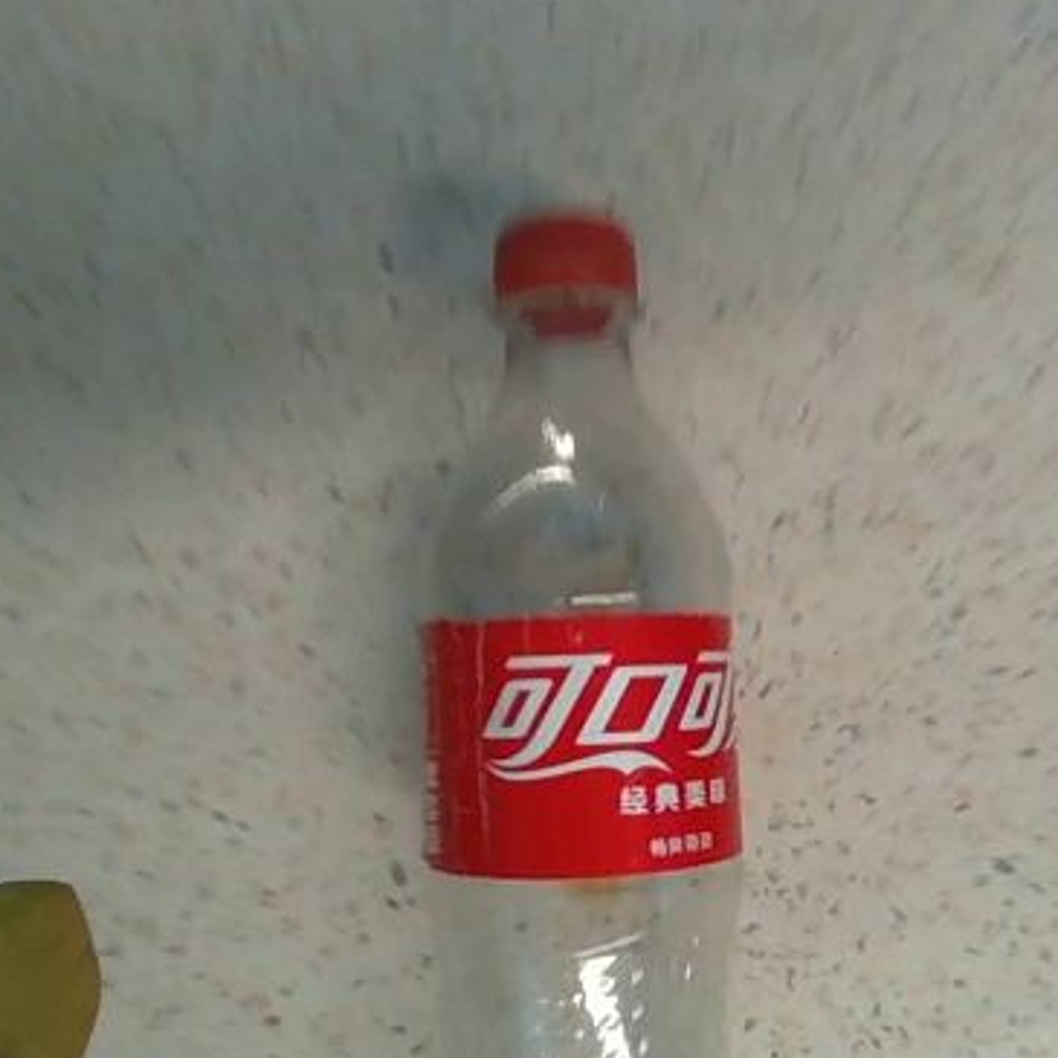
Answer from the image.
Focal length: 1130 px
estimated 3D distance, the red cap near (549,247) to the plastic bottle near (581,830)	4.4 inches.
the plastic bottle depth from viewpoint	7.6 inches.
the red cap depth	8.8 inches.
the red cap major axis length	1.1 inches.
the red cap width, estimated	0.6 inches.
